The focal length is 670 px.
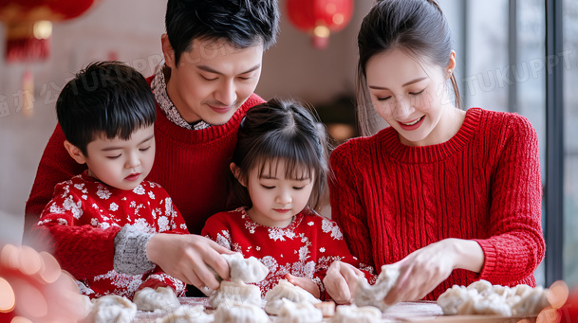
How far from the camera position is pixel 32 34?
1649mm

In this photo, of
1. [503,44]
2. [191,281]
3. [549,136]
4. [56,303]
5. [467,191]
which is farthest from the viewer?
[503,44]

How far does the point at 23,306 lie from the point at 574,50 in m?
2.37

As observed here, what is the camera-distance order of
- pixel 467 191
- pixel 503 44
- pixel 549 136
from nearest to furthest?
1. pixel 467 191
2. pixel 549 136
3. pixel 503 44

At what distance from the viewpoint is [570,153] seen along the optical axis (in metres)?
2.65

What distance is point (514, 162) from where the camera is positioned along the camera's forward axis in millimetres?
1404

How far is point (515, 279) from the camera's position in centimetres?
131

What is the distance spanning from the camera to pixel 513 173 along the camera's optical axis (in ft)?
4.56

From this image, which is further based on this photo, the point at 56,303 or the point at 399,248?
the point at 399,248

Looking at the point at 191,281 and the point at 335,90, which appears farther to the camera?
the point at 335,90

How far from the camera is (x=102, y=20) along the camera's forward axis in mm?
4566

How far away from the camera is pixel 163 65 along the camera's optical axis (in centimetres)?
160

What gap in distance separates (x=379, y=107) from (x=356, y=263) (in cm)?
35

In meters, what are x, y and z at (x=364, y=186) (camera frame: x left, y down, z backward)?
(-0.17, 0.06, -1.51)

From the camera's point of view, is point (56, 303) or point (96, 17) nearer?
point (56, 303)

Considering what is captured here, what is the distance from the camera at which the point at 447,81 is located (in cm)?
154

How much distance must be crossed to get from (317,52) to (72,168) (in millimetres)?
3602

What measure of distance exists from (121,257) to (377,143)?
0.67 metres

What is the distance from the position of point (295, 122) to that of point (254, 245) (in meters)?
0.29

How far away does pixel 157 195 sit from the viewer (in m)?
1.48

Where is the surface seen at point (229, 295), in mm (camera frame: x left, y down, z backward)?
(102, 228, -1142)

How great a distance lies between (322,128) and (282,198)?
0.24 metres

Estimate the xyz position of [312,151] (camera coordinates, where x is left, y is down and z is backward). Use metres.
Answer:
(-0.05, -0.02, -1.48)
